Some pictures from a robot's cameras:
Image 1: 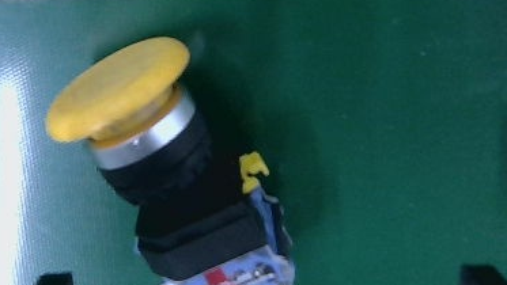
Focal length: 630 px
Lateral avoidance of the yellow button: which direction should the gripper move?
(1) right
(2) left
1
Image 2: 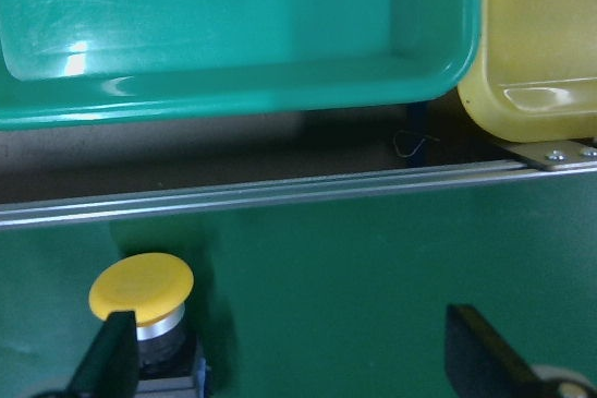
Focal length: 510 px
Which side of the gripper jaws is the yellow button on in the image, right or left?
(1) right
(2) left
2
